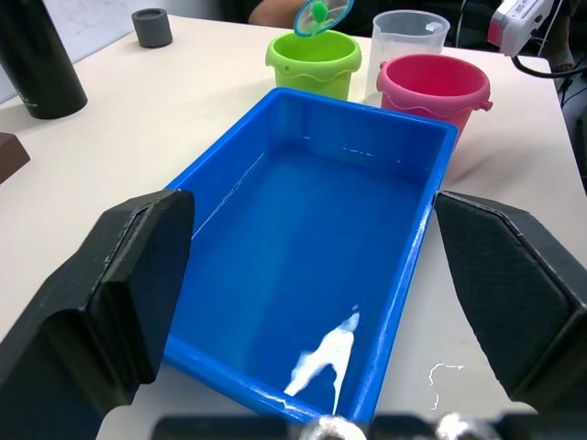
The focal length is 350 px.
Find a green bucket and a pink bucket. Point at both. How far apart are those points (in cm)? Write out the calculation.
Green bucket: pixel (318, 63), depth: about 37.4 cm
Pink bucket: pixel (441, 87), depth: about 39.4 cm
Difference in the image plane: about 14.2 cm
Depth difference = 39.4 - 37.4 = 2.0 cm
Straight-line distance = sqrt(difference in the image plane^2 + depth difference^2) = sqrt(14.2^2 + 2.0^2) = 14.3 cm
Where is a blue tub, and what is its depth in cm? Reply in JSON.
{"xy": [286, 174], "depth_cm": 34.9}
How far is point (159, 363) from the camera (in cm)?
7.2
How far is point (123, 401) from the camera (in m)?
0.067
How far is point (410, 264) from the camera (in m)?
0.204
